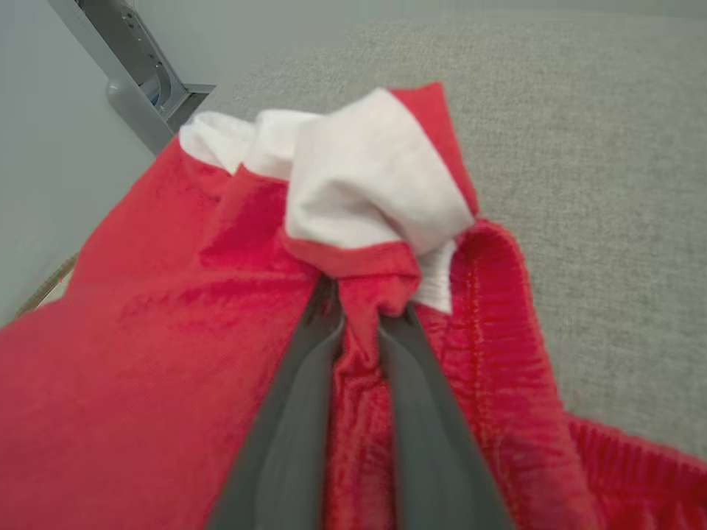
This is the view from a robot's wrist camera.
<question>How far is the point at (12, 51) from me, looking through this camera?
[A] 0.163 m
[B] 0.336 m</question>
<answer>[B] 0.336 m</answer>
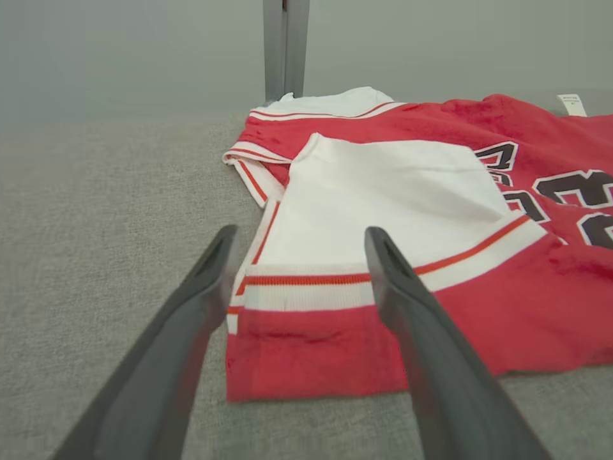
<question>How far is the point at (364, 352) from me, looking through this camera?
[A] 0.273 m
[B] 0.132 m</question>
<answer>[B] 0.132 m</answer>
